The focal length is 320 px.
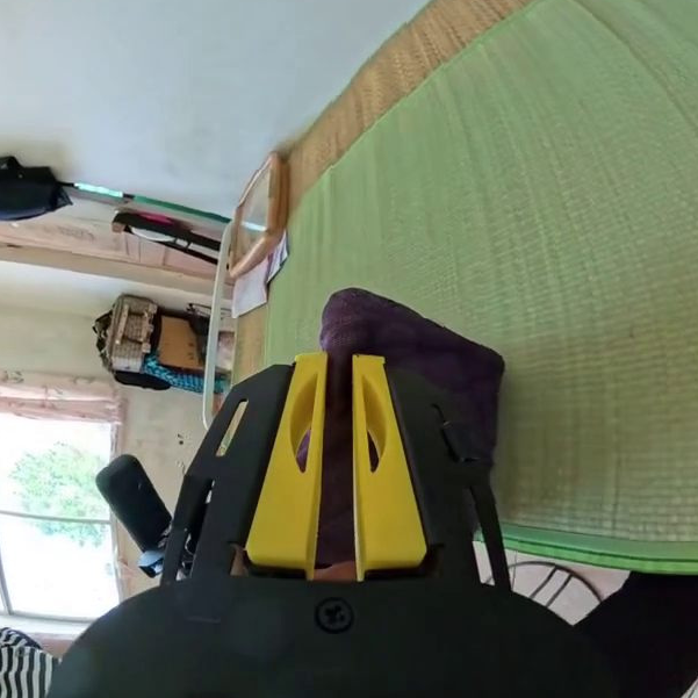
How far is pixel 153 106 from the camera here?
38.95 inches

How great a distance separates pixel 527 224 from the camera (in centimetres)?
42.7

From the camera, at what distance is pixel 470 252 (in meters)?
0.513

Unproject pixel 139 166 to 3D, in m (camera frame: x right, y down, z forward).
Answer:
(-1.054, -0.958, 1.313)

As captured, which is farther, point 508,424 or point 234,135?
point 234,135

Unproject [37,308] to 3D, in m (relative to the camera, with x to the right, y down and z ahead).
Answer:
(-3.475, -0.518, 2.595)

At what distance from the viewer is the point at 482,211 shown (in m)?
0.498

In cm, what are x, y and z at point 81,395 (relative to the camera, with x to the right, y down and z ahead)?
(-296.5, 48.1, 283.6)

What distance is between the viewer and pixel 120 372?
2881mm

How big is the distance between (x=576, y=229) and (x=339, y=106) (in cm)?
98.8

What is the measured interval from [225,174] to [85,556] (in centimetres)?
438.0

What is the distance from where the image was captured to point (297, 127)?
1.215 metres

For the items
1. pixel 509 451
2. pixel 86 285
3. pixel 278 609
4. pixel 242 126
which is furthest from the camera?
pixel 86 285

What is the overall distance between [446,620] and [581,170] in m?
0.529

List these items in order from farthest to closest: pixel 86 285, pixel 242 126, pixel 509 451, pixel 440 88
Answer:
pixel 86 285 → pixel 242 126 → pixel 440 88 → pixel 509 451

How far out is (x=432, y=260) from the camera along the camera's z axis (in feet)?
1.910

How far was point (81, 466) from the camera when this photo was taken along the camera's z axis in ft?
9.151

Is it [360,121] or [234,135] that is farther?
[234,135]

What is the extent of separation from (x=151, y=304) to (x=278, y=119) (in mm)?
2381

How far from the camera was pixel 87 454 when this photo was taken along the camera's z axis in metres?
2.849

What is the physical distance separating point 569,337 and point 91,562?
4.818m

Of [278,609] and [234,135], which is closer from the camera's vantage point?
[278,609]

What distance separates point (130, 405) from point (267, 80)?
11.545 feet
